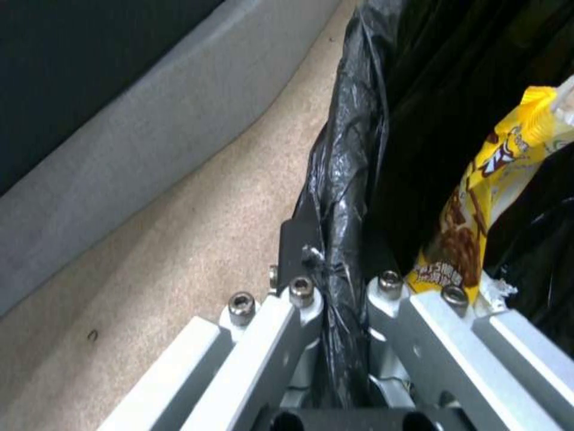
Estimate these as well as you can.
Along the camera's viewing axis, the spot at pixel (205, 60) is 46.0 cm out.
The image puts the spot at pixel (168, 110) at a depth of 46.2 cm.
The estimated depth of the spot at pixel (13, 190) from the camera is 38.6 cm.
